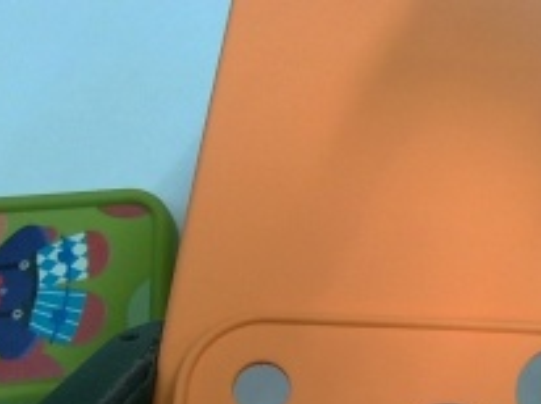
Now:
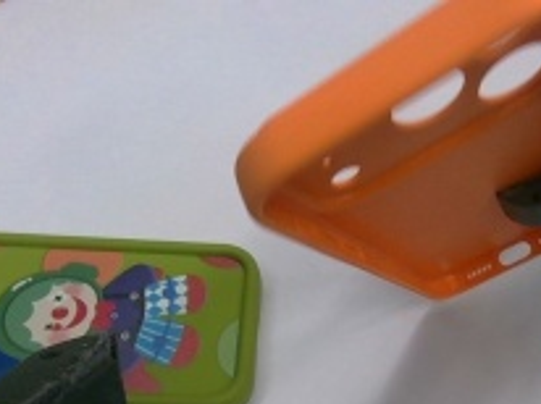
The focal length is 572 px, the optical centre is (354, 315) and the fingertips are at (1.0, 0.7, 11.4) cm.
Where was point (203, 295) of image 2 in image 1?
[106, 253]
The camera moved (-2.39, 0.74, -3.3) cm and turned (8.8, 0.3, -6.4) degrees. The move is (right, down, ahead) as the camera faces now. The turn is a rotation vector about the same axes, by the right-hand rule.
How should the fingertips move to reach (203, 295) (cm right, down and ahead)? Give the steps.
In image 1: (106, 253)
Lens distortion: small
Corrected for the turn = (106, 253) rotated by (-8.8, -0.3, 6.4) degrees = (108, 314)
Shift in x = 108 - 203 = -95 px
Pixels from centre = 108 - 354 = -246 px
Depth = (focal length · move right - pixels from centre · move ahead) / shift = (572 · (-2.39) - (-246) · (-3.3)) / (-95) = (-1367.08 - 811.8) / (-95) = -2178.88 / (-95) = 22.9 cm
Right of the camera = (x - centre x) · depth / focal length = (203 - 354) · 22.9 / 572 = -6.0 cm
Down from the camera = (y - centre y) · depth / focal length = (295 - 315) · 22.9 / 572 = -0.8 cm
From the fingertips = (right, down, depth) - fingertips = (-6.0, -0.8, 22.9) - (1.0, 0.7, 11.4) = (-7.0, -1.5, 11.5) cm
Would the fingertips close on that exact spot? no
